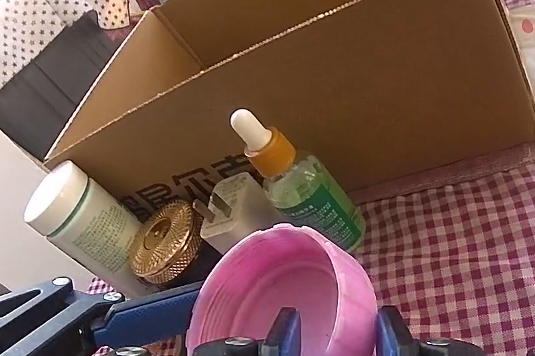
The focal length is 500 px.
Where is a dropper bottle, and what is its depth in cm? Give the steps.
Location: (299, 187)
Opposite edges: (269, 200), (319, 160)
Apparent span = √((319 − 269)² + (200 − 160)²) = 64 px
Real span ≈ 3.0 cm
Depth = focal length × real span / apparent span = 500 × 3.0 / 64 = 23.4 cm
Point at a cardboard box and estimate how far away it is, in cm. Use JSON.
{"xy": [362, 31], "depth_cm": 20.0}
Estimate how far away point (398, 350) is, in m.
0.101
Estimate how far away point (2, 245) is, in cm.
83.4
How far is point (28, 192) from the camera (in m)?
0.918
